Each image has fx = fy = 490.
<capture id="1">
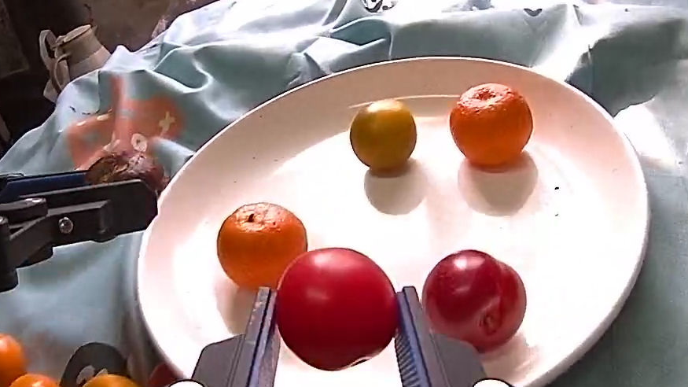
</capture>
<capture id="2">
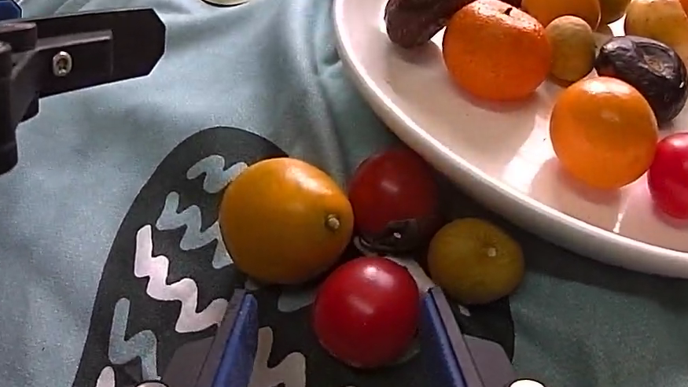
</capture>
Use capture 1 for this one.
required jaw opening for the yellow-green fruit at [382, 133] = 3.8 cm.
